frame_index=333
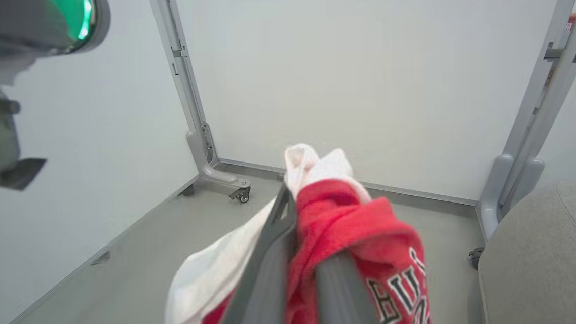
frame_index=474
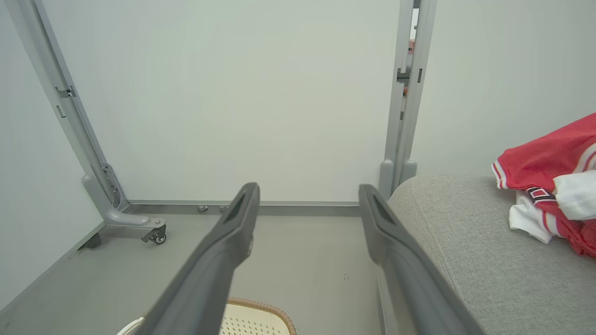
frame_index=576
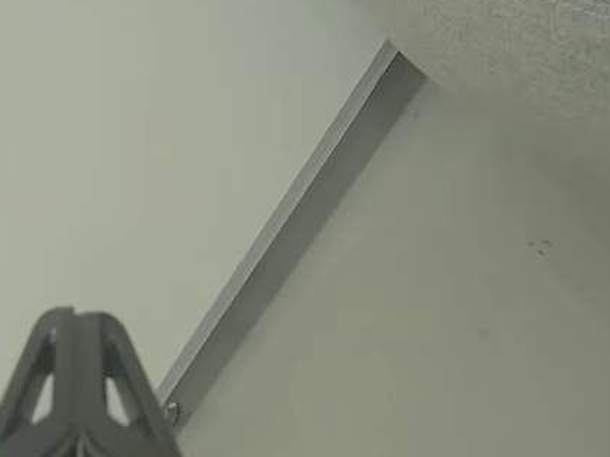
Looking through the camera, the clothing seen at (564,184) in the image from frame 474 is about 10.0 inches away.
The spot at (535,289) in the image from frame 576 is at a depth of 25.5 inches.
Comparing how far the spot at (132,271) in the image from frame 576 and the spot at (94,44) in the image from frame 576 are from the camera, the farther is the spot at (132,271) in the image from frame 576.
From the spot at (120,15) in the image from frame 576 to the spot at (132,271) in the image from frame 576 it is 11.1 inches.
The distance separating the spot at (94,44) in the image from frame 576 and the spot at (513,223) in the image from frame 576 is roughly 15.6 inches.
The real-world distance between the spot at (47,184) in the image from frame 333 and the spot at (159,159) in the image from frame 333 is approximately 10.6 inches.
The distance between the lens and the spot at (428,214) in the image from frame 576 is 30.5 inches.
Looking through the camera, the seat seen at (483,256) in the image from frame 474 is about 10.9 inches away.
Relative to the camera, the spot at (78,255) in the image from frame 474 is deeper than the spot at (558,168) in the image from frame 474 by 19.2 inches.
